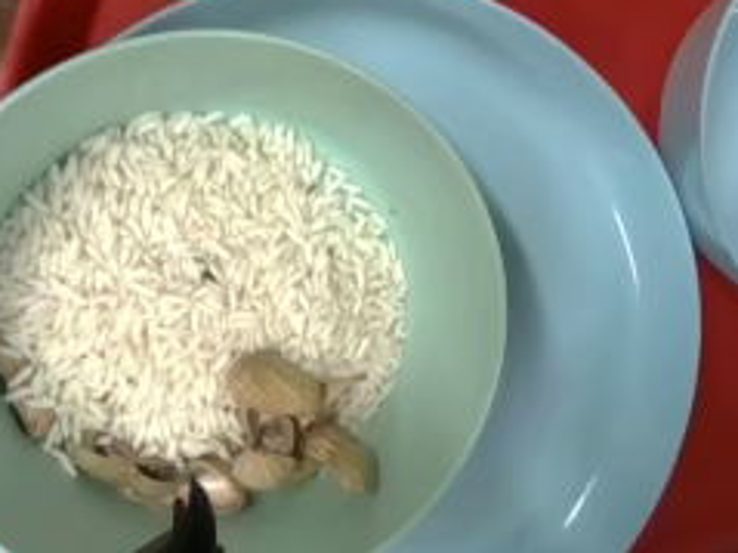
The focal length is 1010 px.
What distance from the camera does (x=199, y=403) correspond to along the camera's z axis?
24.1cm

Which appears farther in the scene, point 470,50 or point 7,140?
point 470,50

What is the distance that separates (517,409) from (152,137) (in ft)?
0.39

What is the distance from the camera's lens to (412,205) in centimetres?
24.4

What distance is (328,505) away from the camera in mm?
238

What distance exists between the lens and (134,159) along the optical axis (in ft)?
0.79

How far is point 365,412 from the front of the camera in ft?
0.84

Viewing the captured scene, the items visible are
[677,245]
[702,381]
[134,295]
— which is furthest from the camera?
[702,381]

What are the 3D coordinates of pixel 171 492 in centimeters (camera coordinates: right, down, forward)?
(-4.3, 4.8, 24.1)

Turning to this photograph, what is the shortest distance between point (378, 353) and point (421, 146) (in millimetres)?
59

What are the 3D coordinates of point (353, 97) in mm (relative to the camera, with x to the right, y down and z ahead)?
(-3, -39, 223)

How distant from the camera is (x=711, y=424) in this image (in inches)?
11.59

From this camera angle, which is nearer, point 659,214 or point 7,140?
point 7,140

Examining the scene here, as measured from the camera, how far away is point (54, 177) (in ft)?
0.78

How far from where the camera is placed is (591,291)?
10.89 inches

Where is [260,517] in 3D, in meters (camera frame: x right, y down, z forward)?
(-0.023, 0.055, 0.241)

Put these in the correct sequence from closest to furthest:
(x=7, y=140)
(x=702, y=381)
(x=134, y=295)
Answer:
(x=7, y=140) < (x=134, y=295) < (x=702, y=381)

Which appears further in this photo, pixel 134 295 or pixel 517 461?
pixel 517 461

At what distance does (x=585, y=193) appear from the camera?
271 mm

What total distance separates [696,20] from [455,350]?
0.408ft

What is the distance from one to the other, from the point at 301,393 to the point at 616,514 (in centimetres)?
9.6

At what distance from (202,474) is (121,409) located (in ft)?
0.08

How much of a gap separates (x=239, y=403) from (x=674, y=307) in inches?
4.60
